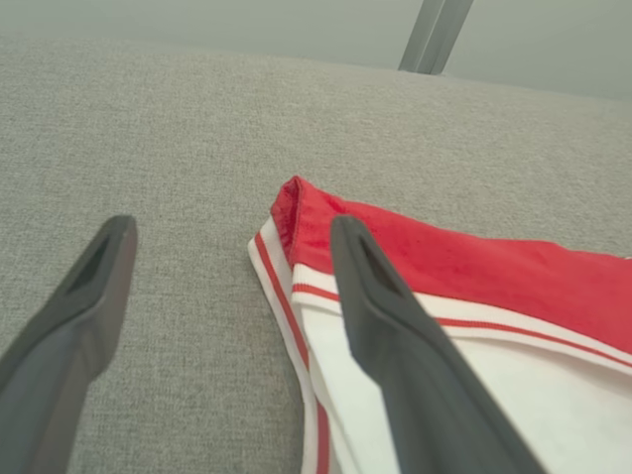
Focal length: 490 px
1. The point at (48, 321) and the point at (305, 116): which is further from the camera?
The point at (305, 116).
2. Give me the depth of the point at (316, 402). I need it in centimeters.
17.2 centimetres.
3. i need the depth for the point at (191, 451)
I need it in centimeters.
16.0 centimetres.
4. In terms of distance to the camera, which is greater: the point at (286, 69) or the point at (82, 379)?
The point at (286, 69).
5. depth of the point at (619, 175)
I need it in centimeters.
36.3 centimetres.
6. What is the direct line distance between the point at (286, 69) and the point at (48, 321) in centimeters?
35.7 centimetres.
